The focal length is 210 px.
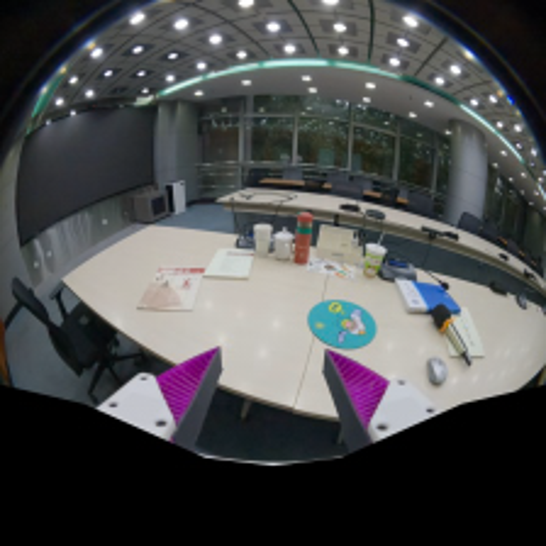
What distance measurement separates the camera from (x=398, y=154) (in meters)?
4.198

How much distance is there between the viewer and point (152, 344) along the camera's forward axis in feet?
1.645

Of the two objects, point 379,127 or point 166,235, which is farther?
point 379,127

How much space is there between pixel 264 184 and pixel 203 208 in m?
1.737

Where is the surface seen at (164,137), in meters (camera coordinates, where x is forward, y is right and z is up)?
(3.719, -2.532, 3.133)

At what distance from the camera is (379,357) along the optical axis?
1.632 feet

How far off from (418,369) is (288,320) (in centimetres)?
42.1

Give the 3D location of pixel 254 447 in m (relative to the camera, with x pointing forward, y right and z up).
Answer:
(0.799, -0.095, -0.889)

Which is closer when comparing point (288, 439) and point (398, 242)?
point (288, 439)

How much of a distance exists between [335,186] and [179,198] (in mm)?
3413

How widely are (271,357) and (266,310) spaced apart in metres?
0.183

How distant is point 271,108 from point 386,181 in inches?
138.27

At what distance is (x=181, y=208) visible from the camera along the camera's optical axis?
4.509 meters

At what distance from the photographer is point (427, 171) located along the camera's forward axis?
163.05 inches

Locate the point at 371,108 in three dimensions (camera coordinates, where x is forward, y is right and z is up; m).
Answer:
(3.718, 2.507, 4.177)

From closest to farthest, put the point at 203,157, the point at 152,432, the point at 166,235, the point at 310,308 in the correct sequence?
the point at 152,432, the point at 310,308, the point at 166,235, the point at 203,157

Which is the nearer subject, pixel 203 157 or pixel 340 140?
pixel 340 140

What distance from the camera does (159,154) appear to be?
3804mm

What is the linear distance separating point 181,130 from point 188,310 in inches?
205.48

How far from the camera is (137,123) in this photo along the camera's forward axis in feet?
9.435

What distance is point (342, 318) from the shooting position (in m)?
0.640

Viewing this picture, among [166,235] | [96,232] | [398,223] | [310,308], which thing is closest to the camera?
[310,308]

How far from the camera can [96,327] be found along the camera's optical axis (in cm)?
77.4
